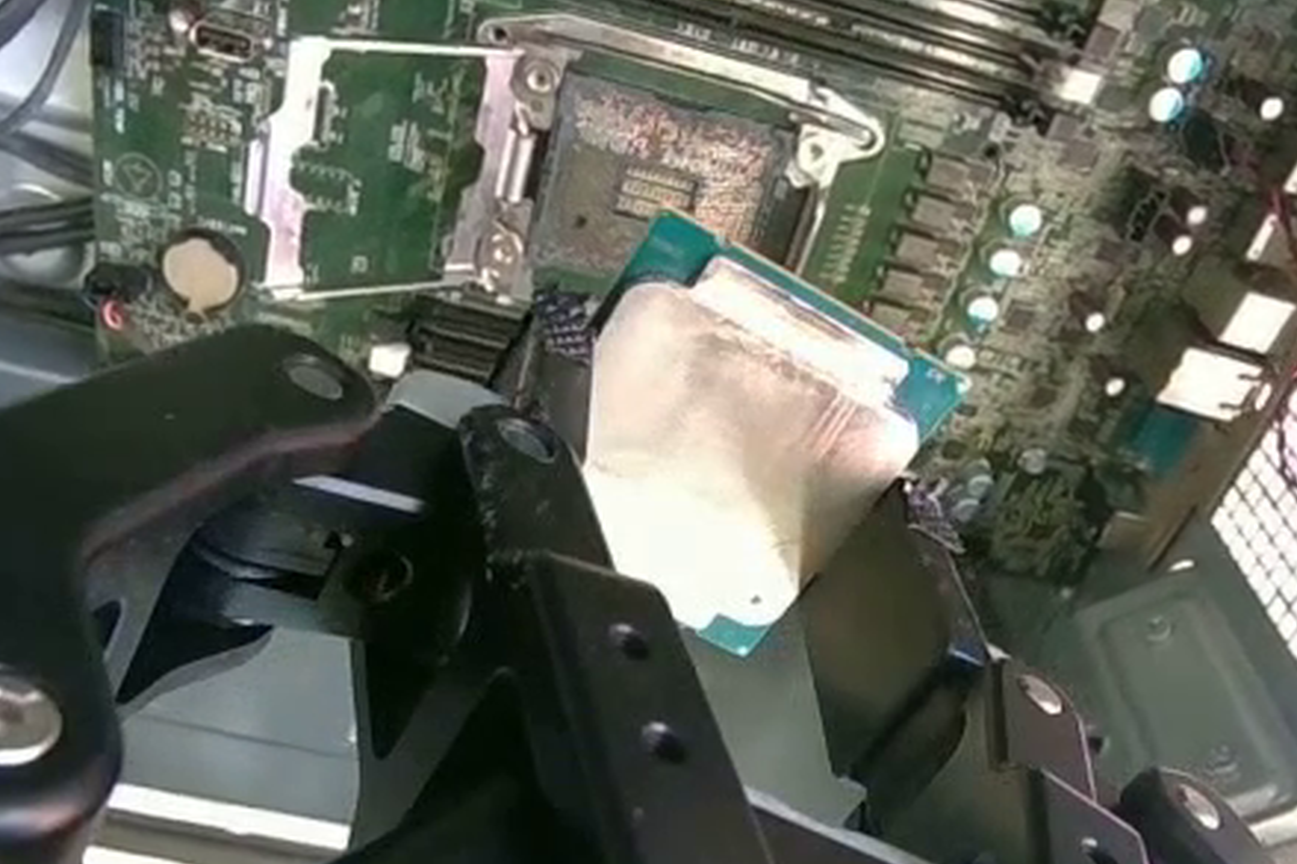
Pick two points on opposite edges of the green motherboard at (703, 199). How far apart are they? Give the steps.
True size ≈ 29.9 cm
Edges: (101, 199), (1263, 199)
Apparent size = 1263 − 101 = 1162 px
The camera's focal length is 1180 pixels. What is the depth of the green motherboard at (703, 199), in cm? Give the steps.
Depth = focal length × true size ÷ apparent size = 1180 × 29.9 ÷ 1162 = 30.4 cm
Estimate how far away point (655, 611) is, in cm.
9.1
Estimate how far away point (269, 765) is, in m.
0.235
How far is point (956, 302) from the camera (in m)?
0.317
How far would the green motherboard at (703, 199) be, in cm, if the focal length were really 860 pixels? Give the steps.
Depth = focal length × true size ÷ apparent size = 860 × 29.9 ÷ 1162 = 22.1 cm
